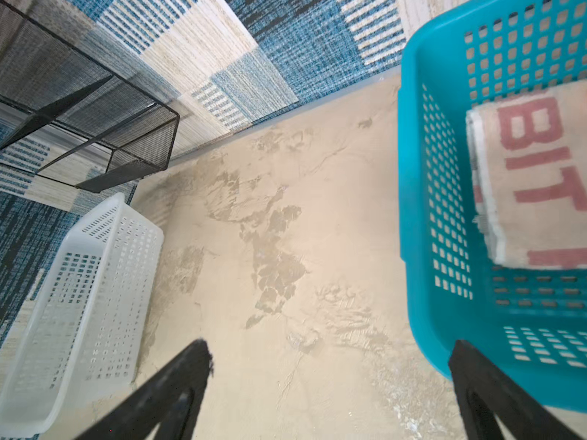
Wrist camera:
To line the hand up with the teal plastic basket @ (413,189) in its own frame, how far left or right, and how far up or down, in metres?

right by 0.060 metres, up by 0.023 metres

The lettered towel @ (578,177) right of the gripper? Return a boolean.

true

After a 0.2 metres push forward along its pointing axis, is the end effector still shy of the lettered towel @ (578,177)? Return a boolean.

false

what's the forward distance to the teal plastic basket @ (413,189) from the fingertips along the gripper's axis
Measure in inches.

4.0 inches

